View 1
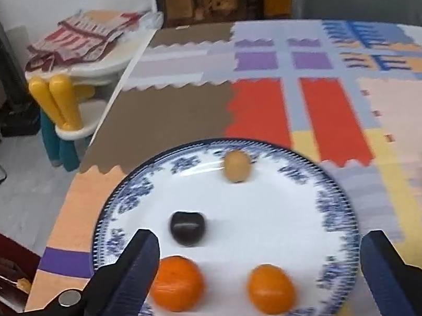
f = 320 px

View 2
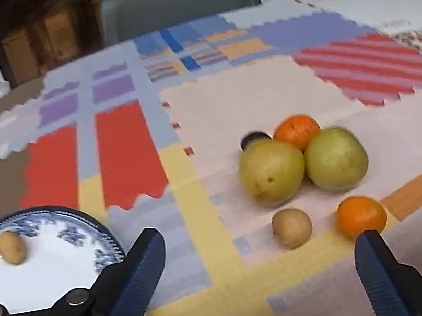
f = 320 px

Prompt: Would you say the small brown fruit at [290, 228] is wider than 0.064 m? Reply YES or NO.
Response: NO

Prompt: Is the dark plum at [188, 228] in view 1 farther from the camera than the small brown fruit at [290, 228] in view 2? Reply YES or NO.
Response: YES

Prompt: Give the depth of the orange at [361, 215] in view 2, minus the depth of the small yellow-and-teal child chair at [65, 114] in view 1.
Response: -0.878 m

